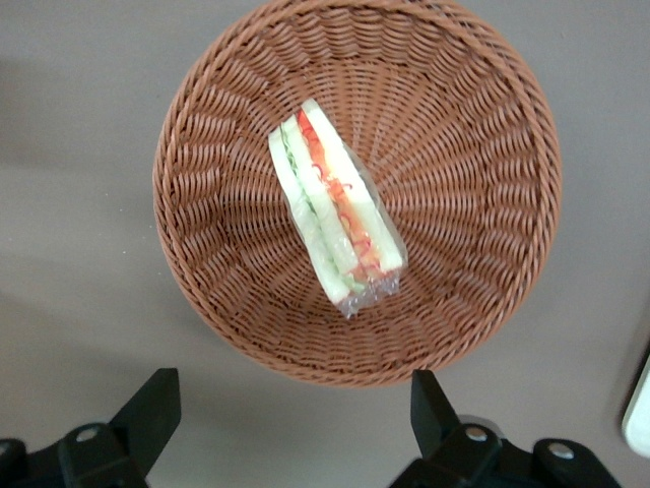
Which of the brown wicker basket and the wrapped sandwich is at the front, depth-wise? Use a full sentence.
Of the wrapped sandwich and the brown wicker basket, the one nearer the lens is the wrapped sandwich.

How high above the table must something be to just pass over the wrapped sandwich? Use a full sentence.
Measured up from the table, the highest point of the wrapped sandwich is at 129 mm.

